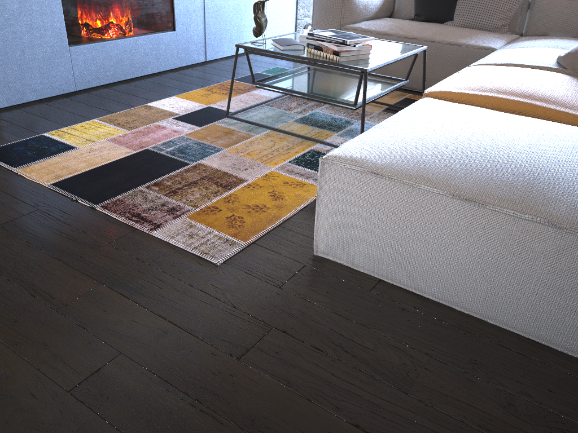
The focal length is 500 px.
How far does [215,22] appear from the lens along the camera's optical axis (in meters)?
3.92

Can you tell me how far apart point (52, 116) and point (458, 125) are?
2129 millimetres

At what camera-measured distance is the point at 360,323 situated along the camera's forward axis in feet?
4.49

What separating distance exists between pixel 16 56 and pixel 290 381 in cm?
249

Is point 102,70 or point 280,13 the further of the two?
point 280,13

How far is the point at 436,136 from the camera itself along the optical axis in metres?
1.56

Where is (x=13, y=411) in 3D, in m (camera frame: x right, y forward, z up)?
(-0.59, 1.07, -0.41)

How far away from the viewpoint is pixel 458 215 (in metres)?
1.31

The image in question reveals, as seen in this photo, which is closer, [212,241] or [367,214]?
[367,214]

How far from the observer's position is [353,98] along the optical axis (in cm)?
259

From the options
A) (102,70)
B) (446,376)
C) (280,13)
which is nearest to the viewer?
(446,376)

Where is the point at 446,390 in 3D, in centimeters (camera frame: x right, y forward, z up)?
(37, 118, -40)

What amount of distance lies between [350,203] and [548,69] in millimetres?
1616

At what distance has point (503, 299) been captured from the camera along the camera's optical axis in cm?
132

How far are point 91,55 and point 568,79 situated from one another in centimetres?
265

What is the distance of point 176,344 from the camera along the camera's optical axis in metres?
1.27

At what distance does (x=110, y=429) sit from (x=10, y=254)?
801 mm

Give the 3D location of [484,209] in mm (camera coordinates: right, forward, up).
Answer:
(500, 1279, 26)

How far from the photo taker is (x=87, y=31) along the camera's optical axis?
305 centimetres

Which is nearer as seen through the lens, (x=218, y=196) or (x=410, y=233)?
(x=410, y=233)

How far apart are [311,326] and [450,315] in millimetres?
403

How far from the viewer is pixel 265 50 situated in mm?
2501

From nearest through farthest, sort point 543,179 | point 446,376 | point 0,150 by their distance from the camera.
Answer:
point 446,376, point 543,179, point 0,150
